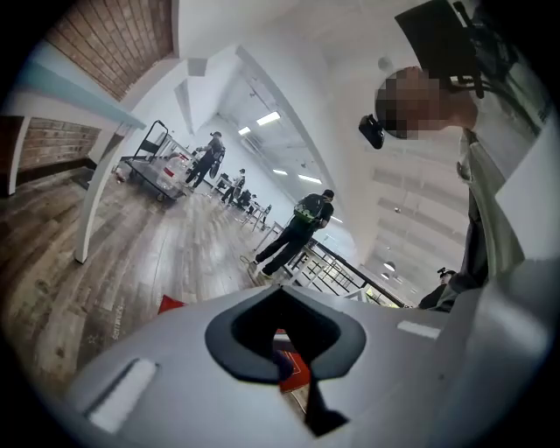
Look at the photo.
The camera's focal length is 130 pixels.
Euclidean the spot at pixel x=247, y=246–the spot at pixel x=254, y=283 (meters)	1.19
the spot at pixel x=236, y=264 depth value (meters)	1.69
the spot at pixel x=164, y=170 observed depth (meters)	1.35
